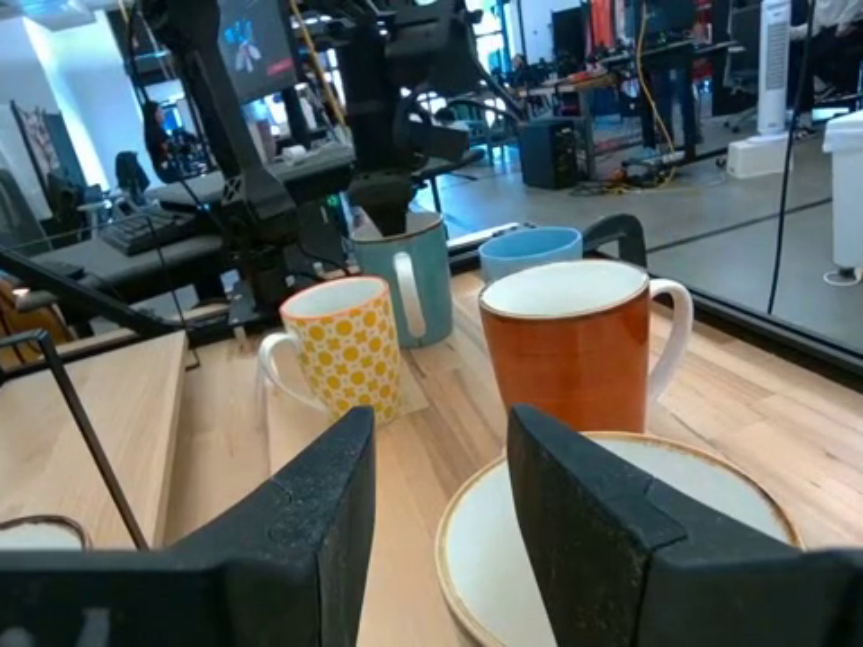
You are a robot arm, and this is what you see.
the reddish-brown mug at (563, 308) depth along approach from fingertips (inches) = 7.8
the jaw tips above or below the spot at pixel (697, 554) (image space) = above
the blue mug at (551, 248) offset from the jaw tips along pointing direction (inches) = 15.9
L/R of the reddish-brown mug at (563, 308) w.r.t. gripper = right
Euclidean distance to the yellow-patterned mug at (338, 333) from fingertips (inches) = 12.5
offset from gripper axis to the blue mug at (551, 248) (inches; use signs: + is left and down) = -4.8, 2.4
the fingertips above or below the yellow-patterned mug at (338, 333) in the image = below
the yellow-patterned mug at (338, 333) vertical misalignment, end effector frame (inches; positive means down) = 3.8
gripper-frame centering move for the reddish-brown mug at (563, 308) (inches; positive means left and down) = -3.0, 1.7
